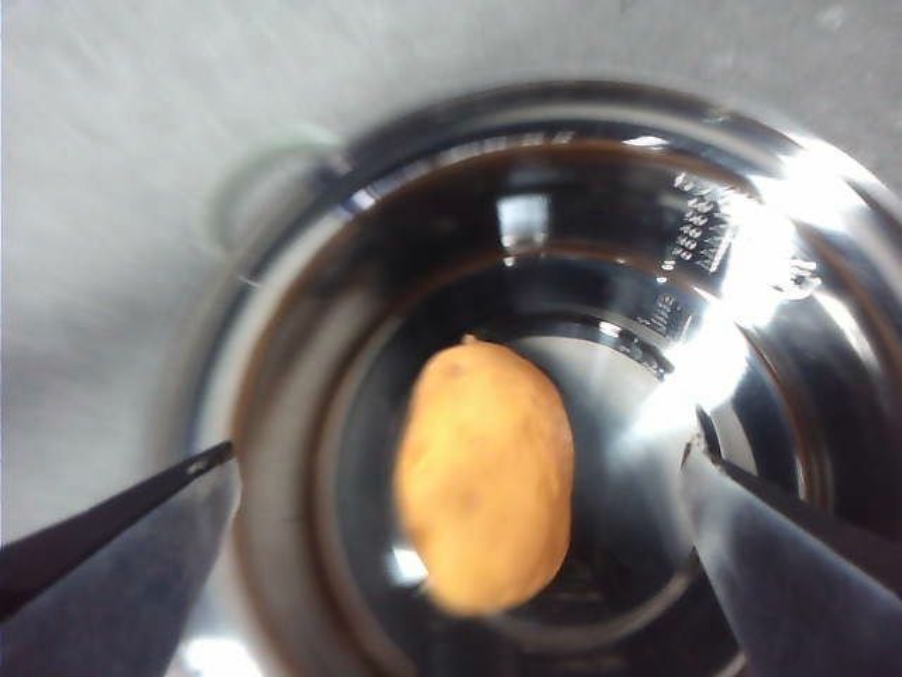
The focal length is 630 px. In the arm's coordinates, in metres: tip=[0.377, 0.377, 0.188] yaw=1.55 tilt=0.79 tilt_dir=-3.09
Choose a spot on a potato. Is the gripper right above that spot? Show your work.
Potato: pixel (484, 471)
Going straight down, the gripper lands at: (472, 507)
Error right in the picture ≈ 0.004 m
Error up in the picture ≈ 0.010 m
Picture right, in the arm's axes = (cos(yaw), sin(yaw)) = (cos(1.55), sin(1.55)) = (0.021, 1.000)
Picture up, in the arm's axes = (-sin(yaw), cos(yaw)) = (-1.000, 0.021)
Move = error right × picture right + error up × picture up = 0.004 × (0.021, 1.000) + 0.010 × (-1.000, 0.021) = (-0.010, 0.004) m
Target = tip + move = (0.377, 0.377) + (-0.010, 0.004) = (0.367, 0.381) m
Length of the move = √((-0.010)² + 0.004²) = 0.011 m
Lined up (within 0.02 m)? 0.011 < 0.02, so yes
